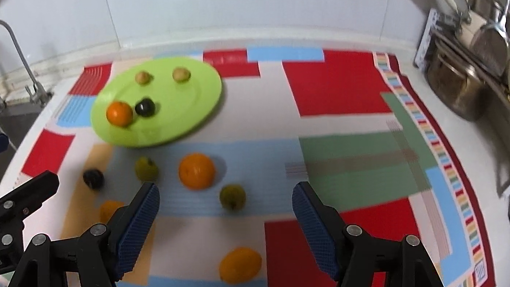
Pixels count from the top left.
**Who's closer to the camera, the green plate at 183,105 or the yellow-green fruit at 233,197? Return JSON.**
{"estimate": "yellow-green fruit"}

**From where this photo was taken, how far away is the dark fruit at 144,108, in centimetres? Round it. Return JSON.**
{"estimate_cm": 30}

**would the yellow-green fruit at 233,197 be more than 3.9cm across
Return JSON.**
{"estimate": false}

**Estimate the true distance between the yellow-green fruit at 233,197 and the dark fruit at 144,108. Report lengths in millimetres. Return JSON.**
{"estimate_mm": 183}

